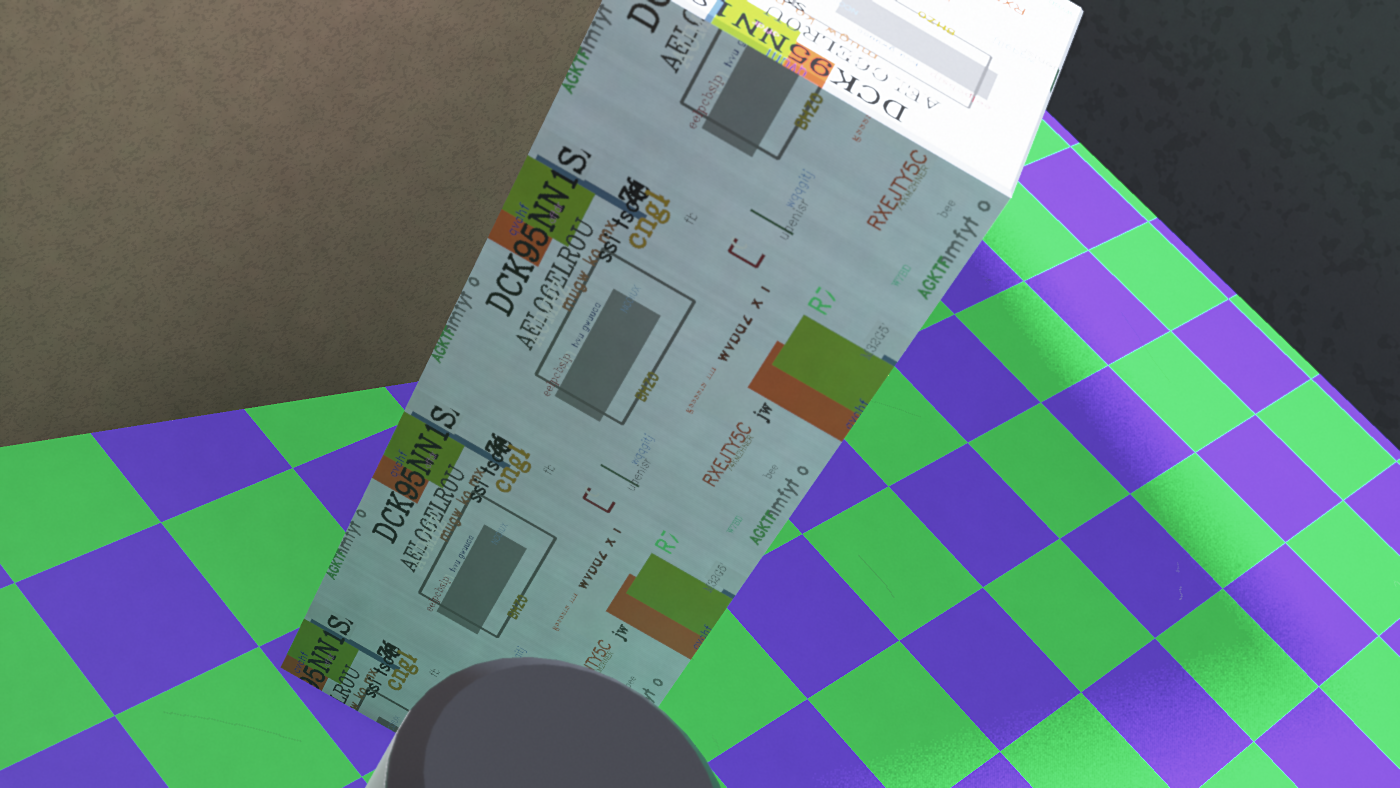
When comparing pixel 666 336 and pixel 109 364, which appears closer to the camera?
pixel 666 336

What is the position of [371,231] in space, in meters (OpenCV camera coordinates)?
(-0.072, -0.036, 0.489)

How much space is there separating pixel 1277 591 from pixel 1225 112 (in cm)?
21.3

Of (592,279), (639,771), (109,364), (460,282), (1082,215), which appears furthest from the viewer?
(1082,215)

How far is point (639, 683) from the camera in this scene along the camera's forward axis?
0.442 metres

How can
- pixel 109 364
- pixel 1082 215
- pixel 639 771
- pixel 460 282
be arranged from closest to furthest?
1. pixel 639 771
2. pixel 109 364
3. pixel 460 282
4. pixel 1082 215

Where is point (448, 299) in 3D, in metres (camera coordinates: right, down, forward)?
(-0.059, -0.022, 0.526)

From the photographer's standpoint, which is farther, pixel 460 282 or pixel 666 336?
pixel 460 282

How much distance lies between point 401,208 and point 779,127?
6.08 inches

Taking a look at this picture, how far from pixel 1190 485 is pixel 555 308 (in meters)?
0.308

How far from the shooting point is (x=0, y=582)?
1.510 feet

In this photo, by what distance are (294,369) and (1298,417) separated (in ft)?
1.085

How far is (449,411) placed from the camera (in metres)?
0.414

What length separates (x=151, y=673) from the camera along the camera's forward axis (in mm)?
460

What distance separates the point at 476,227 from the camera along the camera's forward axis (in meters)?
0.508

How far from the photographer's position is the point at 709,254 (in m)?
0.374

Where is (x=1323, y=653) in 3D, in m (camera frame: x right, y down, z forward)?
(0.174, 0.072, 0.620)

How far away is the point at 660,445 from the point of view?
15.86 inches

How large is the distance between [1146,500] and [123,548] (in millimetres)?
295

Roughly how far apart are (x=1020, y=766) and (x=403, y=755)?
26.6 cm

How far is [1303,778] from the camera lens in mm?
582

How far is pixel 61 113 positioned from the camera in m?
0.412
